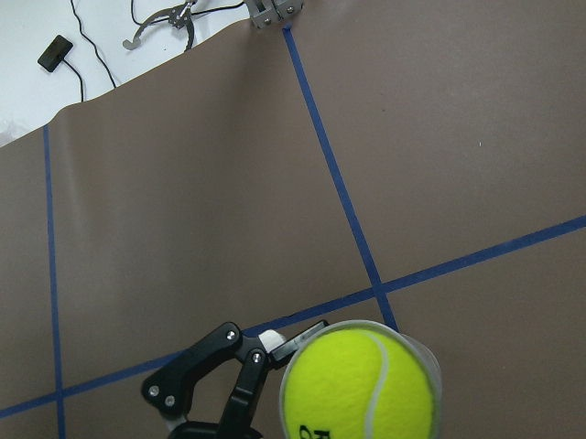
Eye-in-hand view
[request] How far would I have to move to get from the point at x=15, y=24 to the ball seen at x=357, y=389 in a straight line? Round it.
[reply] Going straight from the point at x=15, y=24 to the ball seen at x=357, y=389 covers 110 centimetres.
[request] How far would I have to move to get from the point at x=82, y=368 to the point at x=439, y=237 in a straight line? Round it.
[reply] Going straight from the point at x=82, y=368 to the point at x=439, y=237 covers 44 centimetres.
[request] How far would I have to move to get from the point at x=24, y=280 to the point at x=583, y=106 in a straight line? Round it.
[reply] Going straight from the point at x=24, y=280 to the point at x=583, y=106 covers 70 centimetres.
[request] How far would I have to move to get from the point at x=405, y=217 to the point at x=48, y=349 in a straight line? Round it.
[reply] Going straight from the point at x=405, y=217 to the point at x=48, y=349 covers 46 centimetres.
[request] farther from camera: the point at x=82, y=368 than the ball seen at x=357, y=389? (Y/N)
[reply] Y.
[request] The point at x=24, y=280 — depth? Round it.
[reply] From the lens, the point at x=24, y=280 is about 57 centimetres away.
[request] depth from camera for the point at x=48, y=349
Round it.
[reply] The scene depth at the point at x=48, y=349 is 53 centimetres.
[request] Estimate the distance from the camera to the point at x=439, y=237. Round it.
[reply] The estimated depth of the point at x=439, y=237 from the camera is 41 centimetres.
